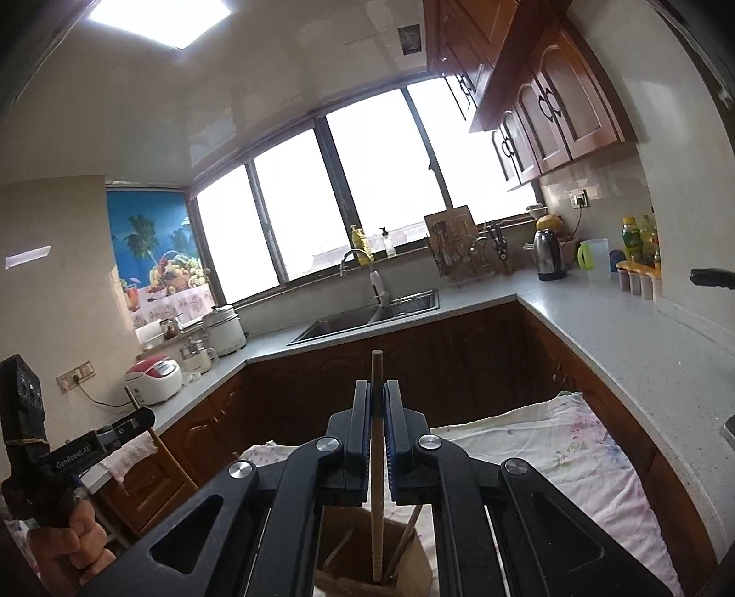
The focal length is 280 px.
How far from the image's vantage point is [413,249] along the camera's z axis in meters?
1.749

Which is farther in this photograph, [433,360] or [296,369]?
[296,369]

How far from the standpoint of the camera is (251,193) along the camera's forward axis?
1959 millimetres

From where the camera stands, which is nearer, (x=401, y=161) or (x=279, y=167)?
(x=401, y=161)

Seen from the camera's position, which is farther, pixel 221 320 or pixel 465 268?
pixel 221 320

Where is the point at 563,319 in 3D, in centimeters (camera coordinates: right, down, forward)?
(56.4, 1.5, 70.1)

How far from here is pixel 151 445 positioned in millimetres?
750

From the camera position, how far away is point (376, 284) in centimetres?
163.6

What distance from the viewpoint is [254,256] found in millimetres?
2114

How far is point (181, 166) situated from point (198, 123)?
57.4 cm

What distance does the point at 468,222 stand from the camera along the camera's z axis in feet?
4.850

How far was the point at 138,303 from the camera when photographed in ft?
4.662

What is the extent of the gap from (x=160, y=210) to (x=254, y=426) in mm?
1827

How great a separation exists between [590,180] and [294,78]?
1712 millimetres

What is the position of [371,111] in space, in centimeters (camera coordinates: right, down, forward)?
(-1.2, -145.7, 164.4)

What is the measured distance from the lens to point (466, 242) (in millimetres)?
1438

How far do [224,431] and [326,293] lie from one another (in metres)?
1.121
